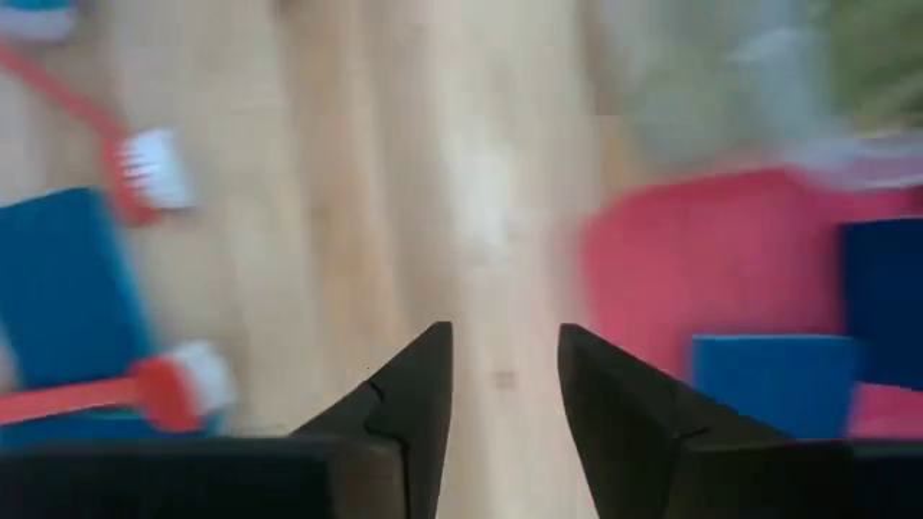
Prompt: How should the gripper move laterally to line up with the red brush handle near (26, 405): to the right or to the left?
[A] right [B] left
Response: [B]

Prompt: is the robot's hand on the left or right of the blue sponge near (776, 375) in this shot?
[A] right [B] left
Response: [B]

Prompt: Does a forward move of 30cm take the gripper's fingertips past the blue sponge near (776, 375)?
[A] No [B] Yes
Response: [B]

